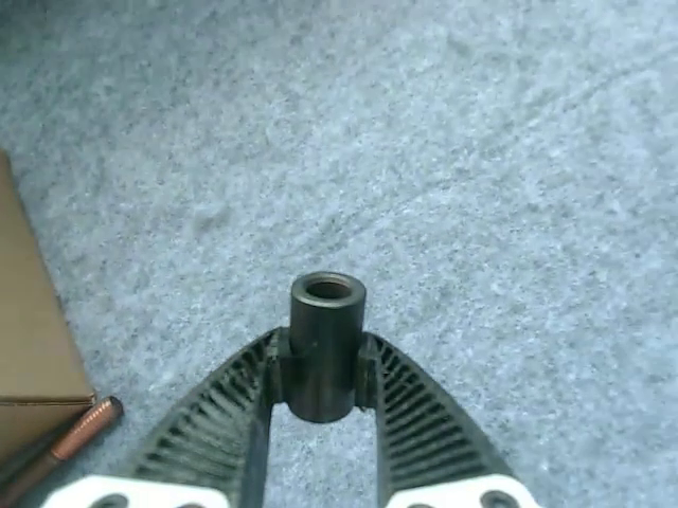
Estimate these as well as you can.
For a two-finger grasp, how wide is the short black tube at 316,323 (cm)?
1.6 cm.

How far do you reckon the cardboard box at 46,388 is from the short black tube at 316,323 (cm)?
12.6 cm.

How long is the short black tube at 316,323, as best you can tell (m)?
0.038 m.

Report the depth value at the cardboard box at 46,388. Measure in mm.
174 mm.

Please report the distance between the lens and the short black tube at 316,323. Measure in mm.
111 mm.

